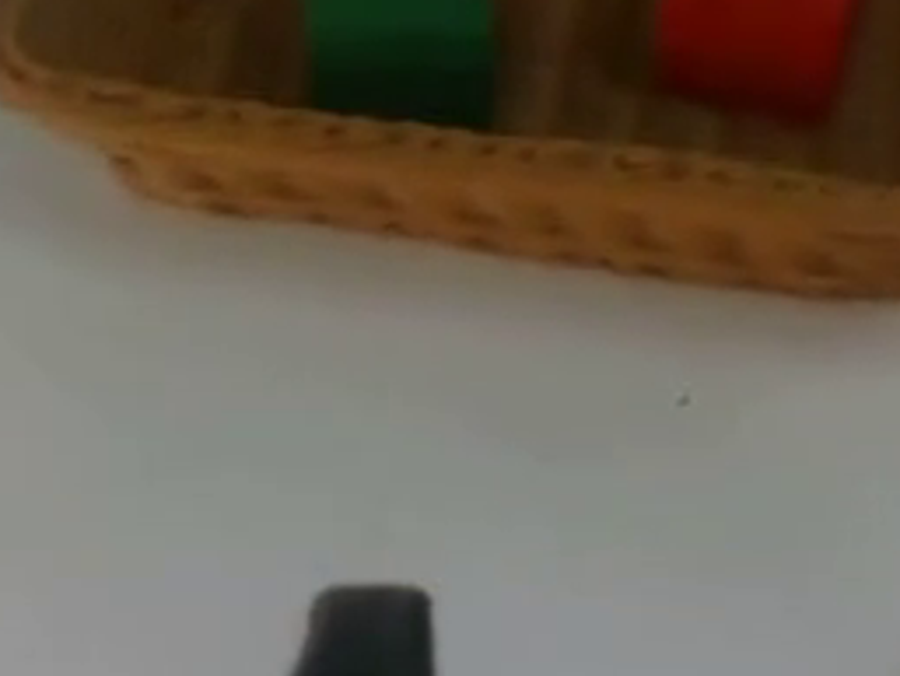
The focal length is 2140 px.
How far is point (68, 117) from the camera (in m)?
0.547
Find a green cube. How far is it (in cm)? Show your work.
Location: (397, 12)
Edges: (306, 21), (492, 21)
Apparent size = 492 − 306 = 186 px
Physical size ≈ 4.9 cm
Depth = focal length × physical size ÷ apparent size = 2140 × 4.9 ÷ 186 = 56.4 cm
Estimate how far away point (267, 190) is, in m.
0.579
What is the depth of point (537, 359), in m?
0.566
